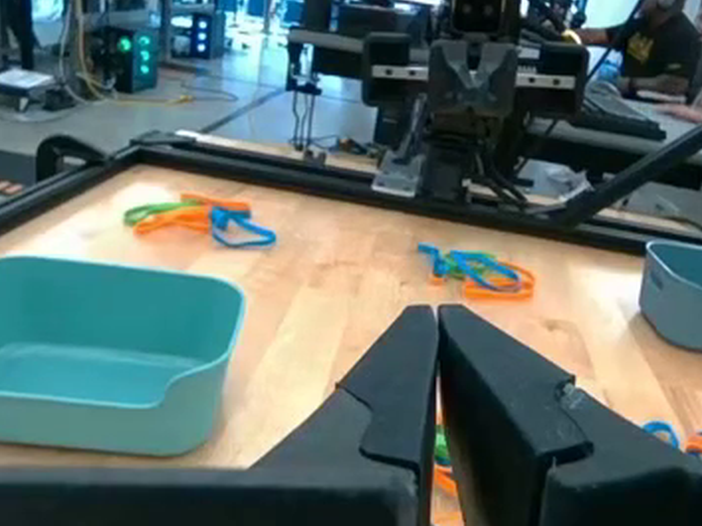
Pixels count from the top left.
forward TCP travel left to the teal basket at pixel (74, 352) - 24 centimeters
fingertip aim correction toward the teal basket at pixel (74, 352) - Left by 19 centimeters and down by 14 centimeters
